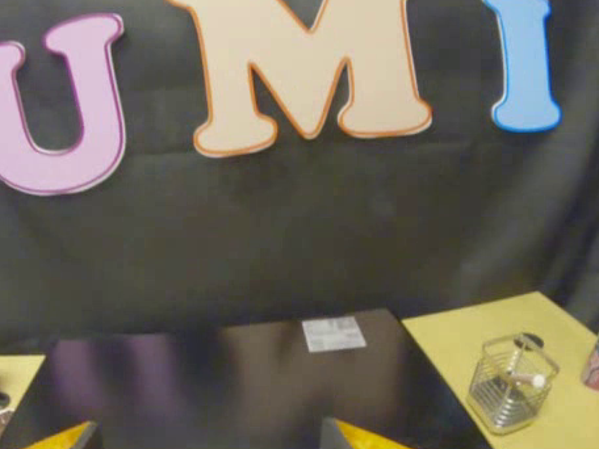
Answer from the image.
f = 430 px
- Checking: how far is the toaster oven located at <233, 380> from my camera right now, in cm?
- Around 27.9 cm.
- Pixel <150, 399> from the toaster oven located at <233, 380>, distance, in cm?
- Around 6.0 cm.
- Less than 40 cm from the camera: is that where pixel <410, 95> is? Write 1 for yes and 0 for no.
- 0
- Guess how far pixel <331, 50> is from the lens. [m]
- Around 0.551 m.
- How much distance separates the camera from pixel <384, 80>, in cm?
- Around 57.9 cm.
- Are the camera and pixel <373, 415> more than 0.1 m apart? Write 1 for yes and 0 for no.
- 1
